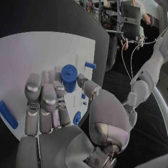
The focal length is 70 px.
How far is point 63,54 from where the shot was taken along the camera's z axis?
0.505 feet

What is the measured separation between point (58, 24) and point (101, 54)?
0.376 meters

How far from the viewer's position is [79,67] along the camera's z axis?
0.741ft

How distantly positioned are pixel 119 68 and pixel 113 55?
1696 mm

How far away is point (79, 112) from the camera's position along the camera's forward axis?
0.332 metres

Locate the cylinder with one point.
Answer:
(68,77)

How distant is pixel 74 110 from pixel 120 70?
119.63 inches

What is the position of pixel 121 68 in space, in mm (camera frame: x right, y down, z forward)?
(1724, -572, 2655)

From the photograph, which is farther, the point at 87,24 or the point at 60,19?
the point at 87,24

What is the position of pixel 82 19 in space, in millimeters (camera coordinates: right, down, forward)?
(2, -178, 182)

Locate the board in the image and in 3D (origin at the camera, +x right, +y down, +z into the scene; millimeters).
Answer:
(15, 65), at (-109, -27, 63)

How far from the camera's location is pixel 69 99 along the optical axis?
0.231 metres

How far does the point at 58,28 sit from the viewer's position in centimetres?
12.3

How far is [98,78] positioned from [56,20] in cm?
45.8

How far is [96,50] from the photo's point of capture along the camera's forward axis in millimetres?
347

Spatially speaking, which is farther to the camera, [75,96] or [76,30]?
[75,96]

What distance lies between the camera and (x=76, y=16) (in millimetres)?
157

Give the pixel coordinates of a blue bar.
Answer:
(7, 113)

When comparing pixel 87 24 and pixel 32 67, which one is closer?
pixel 32 67

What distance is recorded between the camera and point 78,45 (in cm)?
19.8
